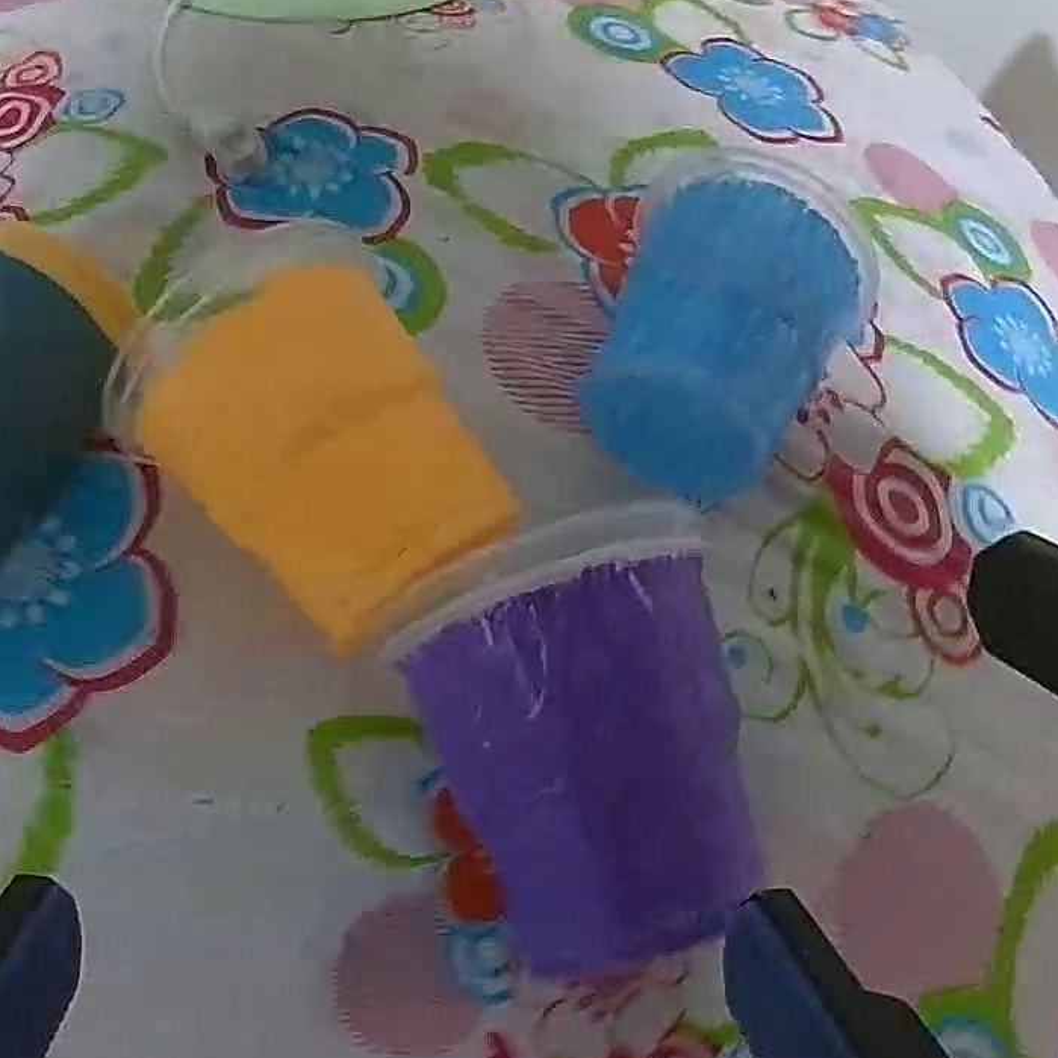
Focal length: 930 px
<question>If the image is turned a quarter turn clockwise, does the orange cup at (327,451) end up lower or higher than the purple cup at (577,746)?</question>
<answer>higher</answer>
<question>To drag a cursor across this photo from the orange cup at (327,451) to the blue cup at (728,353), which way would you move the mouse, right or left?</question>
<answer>right</answer>
